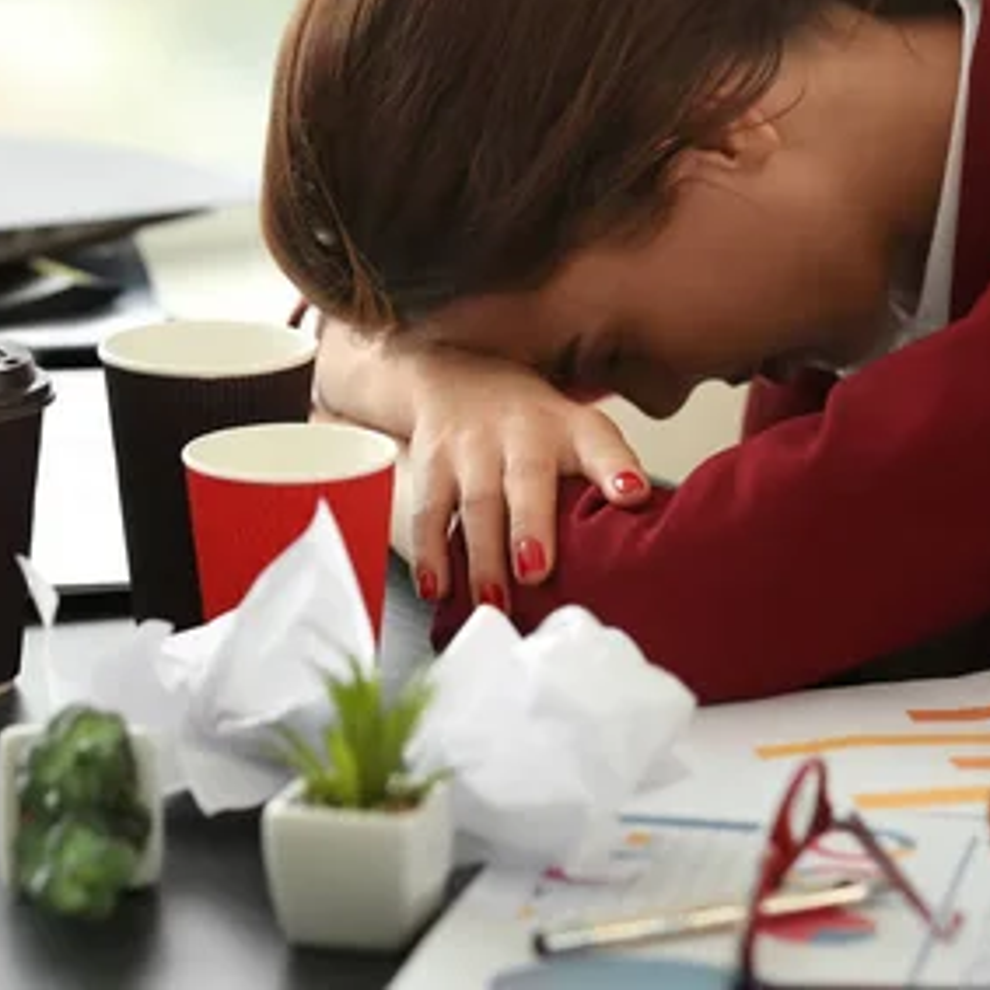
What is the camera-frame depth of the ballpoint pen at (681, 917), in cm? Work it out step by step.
Edges: (533, 948), (875, 889)
Actual size parallel to the image plane: about 10.9 cm
Apparent size = sqrt((875 - 533)^2 + (948 - 889)^2) = 347 px
Focal length: about 5500 px
Distance from the camera = focal length * actual size / apparent size = 5500 * 10.9 / 347 = 172.8 cm
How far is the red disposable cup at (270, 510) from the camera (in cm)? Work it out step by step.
Edges: (372, 431), (373, 639)
Actual size parallel to the image plane: about 7.4 cm
Apparent size = sqrt((373 - 372)^2 + (639 - 431)^2) = 208 px
Distance from the camera = focal length * actual size / apparent size = 5500 * 7.4 / 208 = 195.7 cm
